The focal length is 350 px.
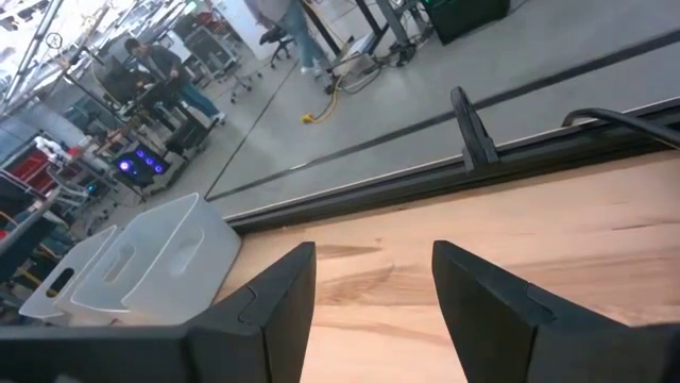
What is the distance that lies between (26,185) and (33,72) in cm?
120.4

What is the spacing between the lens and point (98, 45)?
3.840 m

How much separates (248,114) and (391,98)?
2251mm

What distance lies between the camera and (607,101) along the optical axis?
129.5cm

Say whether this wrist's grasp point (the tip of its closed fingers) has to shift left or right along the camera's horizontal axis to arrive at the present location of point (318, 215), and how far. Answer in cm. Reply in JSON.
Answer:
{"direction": "left", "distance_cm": 3.5}

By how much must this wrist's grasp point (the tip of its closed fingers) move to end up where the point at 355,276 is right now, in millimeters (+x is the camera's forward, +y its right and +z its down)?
(170, 1, 49)

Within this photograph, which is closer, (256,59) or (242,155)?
(242,155)

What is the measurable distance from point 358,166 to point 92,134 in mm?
3376

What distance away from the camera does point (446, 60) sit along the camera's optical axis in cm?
228.7

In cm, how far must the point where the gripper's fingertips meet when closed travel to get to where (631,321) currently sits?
13.5

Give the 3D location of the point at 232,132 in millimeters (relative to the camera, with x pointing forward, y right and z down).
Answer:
(4009, -1269, -701)

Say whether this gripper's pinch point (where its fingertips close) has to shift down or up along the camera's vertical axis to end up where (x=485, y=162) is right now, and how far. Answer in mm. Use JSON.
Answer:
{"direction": "up", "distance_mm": 40}

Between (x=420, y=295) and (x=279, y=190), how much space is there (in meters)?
2.261

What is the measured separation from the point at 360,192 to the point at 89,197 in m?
4.615

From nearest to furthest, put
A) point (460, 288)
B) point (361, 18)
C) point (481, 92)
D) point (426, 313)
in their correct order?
point (460, 288) < point (426, 313) < point (481, 92) < point (361, 18)

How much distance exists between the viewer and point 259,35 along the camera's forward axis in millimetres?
4311

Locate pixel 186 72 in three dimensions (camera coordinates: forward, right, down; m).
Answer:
(4.001, -1.806, -1.397)

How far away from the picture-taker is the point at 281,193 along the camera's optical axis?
2.398 m

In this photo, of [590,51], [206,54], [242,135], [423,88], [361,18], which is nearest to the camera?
[590,51]

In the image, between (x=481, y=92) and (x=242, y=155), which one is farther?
(x=242, y=155)

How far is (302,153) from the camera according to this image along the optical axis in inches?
104.12

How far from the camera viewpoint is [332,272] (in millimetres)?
298

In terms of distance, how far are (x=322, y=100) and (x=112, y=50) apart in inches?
99.85

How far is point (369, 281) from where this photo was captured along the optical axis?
10.48 inches

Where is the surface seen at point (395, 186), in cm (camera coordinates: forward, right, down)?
(30.1, 4.7, -0.5)

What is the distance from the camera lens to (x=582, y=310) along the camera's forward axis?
0.204 ft

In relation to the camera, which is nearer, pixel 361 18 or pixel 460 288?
pixel 460 288
